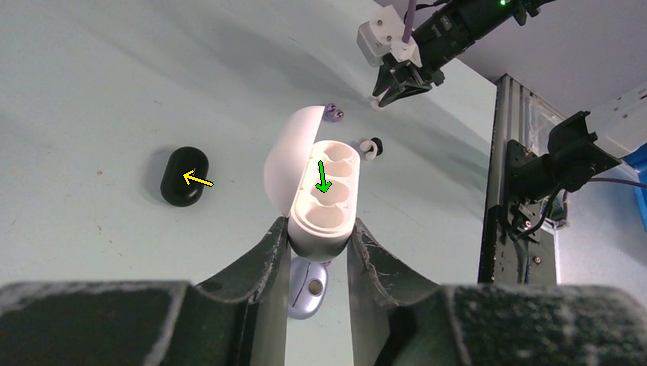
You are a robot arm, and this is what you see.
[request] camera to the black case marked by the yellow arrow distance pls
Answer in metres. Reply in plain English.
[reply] Roughly 0.326 meters.
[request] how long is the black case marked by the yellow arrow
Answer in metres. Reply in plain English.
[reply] I'd guess 0.065 meters.
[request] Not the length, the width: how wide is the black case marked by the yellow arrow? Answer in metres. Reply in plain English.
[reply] It measures about 0.039 meters.
